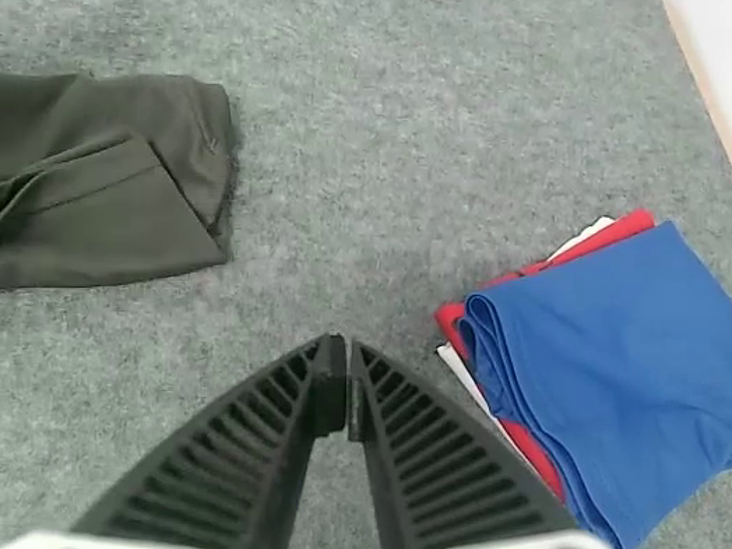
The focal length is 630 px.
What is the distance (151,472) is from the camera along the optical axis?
91mm

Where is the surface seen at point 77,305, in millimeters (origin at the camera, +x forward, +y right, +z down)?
(331, -148, 16)

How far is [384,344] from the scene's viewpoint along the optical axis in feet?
1.212

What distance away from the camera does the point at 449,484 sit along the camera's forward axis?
0.092 m

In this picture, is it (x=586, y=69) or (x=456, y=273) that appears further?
(x=586, y=69)

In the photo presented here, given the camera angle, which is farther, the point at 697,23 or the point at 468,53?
the point at 697,23

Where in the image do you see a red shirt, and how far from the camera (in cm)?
[611,236], 39.2 cm

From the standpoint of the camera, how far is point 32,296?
1.073ft

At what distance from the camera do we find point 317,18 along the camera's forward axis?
458 mm

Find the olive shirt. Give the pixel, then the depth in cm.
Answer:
(69, 175), 35.6 cm

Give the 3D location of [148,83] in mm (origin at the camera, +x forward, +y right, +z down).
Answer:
(376, -129, -114)

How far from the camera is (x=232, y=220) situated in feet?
1.225

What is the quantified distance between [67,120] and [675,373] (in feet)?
1.242

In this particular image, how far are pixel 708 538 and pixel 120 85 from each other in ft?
1.449

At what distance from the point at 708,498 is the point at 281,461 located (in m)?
0.382

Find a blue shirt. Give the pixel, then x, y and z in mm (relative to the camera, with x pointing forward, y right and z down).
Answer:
(633,369), at (355, 152, 54)

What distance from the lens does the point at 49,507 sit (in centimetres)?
29.3

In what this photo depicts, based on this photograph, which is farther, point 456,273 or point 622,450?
point 456,273

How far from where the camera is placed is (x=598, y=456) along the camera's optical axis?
308 millimetres

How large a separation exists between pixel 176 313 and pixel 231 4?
0.232 m
